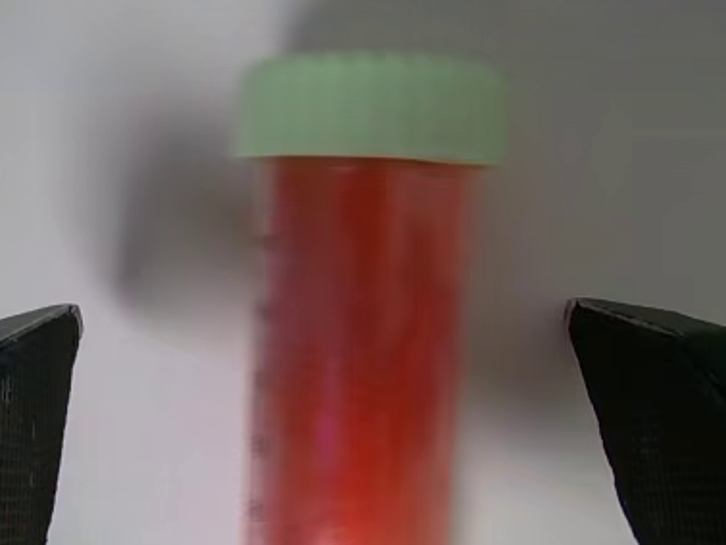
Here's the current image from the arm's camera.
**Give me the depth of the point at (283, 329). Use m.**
0.101

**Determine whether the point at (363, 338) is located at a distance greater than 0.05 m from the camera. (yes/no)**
Yes.

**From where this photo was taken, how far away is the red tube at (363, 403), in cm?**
10.0

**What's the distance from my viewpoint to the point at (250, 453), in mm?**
111

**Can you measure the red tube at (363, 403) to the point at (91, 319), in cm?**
4.7

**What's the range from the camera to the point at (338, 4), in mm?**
112

